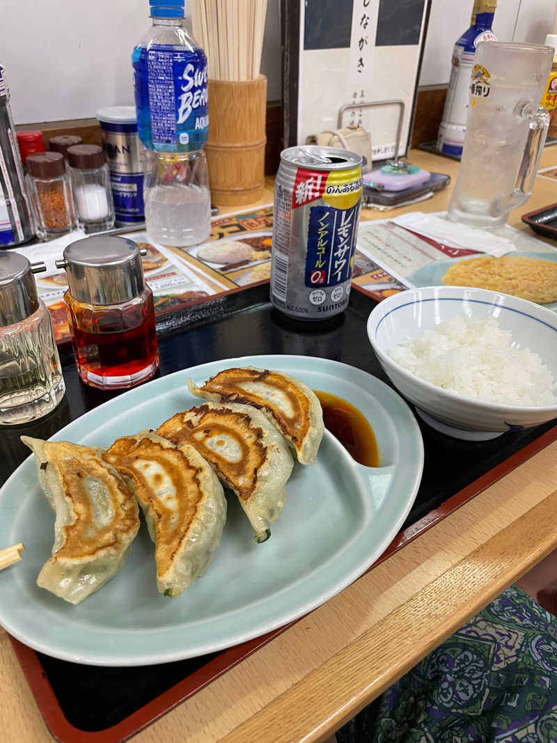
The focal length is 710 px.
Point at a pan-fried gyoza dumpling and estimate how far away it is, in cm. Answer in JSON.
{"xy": [84, 518], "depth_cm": 34.9}
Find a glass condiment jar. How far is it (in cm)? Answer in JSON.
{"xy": [110, 313], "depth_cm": 44.0}
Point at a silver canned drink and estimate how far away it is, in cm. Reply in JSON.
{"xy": [314, 231], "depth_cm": 49.5}
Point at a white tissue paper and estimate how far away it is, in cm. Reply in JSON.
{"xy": [454, 234], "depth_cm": 72.3}
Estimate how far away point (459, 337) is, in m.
0.464
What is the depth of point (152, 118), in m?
0.622
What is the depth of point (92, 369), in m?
0.458
